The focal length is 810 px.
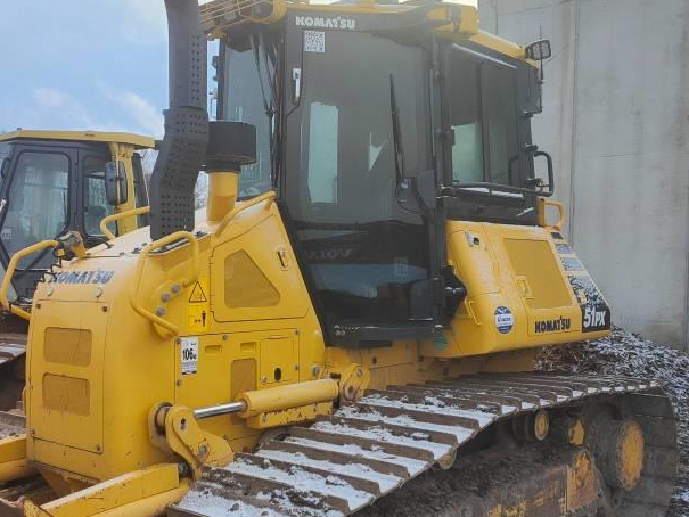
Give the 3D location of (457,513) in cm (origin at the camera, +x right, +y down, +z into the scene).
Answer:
(51, 115, 367)

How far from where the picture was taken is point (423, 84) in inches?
164

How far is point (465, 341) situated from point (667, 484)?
2365 mm

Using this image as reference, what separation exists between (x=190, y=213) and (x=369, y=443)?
1195 mm

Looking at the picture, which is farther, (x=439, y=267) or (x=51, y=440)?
(x=439, y=267)

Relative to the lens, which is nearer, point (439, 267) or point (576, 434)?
point (439, 267)

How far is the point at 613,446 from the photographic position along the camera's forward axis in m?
5.25

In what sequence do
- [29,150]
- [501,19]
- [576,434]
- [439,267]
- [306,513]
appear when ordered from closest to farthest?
[306,513] < [439,267] < [576,434] < [29,150] < [501,19]

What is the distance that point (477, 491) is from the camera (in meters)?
3.93

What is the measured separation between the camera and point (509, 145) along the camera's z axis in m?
5.03

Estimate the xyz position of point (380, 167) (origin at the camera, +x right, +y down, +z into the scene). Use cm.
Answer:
(17, -44, 405)

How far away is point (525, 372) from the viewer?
5238 millimetres

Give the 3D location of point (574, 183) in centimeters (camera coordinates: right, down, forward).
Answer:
(262, -84, 967)

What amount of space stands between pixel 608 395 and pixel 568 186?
4792mm

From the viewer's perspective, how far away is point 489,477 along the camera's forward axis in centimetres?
410

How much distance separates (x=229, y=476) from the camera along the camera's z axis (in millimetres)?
3061

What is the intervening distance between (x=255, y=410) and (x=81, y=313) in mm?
857

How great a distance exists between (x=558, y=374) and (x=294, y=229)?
2.35 m

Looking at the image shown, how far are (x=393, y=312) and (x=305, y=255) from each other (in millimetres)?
573

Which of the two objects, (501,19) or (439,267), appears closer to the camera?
(439,267)

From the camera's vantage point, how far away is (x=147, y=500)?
121 inches

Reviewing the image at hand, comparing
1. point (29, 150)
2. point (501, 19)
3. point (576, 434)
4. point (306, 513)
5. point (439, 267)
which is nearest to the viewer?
point (306, 513)

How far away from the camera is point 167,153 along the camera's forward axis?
3204 millimetres
